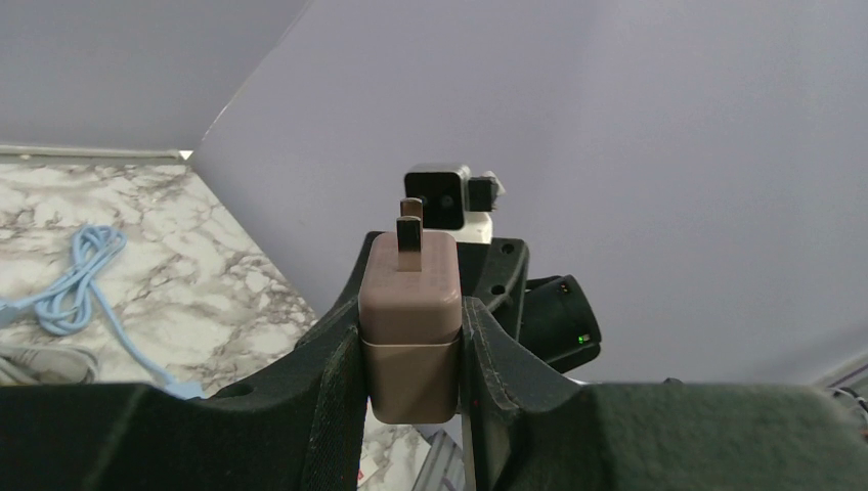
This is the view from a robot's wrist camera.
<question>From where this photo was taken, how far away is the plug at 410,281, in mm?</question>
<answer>around 116mm</answer>
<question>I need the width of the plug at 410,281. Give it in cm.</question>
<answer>around 2.6cm</answer>
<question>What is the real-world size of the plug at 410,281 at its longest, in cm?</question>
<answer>around 6.6cm</answer>
